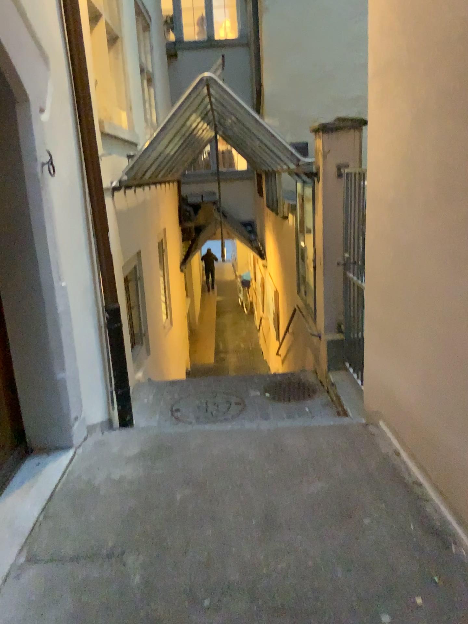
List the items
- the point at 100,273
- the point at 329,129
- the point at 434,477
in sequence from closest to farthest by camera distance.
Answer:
the point at 434,477
the point at 100,273
the point at 329,129

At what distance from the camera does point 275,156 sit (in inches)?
186

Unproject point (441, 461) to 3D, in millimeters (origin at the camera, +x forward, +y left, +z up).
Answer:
(2096, -845, -631)

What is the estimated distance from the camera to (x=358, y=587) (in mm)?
1735

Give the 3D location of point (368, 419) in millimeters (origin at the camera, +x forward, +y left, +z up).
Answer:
(3211, -840, -709)

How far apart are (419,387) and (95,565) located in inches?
59.4

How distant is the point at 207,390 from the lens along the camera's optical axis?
191 inches

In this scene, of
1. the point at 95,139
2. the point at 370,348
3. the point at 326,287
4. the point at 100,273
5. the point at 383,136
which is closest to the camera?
the point at 383,136

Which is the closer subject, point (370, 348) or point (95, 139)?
point (370, 348)

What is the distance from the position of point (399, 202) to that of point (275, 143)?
2.48 metres

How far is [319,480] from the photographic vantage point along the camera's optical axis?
239 cm

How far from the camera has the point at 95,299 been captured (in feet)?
11.9

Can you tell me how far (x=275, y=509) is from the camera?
85.8 inches

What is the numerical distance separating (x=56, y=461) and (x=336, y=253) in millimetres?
2788

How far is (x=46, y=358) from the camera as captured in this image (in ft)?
8.81

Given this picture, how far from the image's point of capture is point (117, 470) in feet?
8.43

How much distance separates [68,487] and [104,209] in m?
1.92

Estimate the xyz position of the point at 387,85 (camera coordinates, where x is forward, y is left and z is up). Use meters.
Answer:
(2.49, -0.75, 1.06)

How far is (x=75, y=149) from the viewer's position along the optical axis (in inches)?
128

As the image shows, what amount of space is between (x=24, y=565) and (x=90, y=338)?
1811 mm

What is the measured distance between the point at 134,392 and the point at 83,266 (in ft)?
5.42

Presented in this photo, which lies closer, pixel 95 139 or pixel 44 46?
pixel 44 46
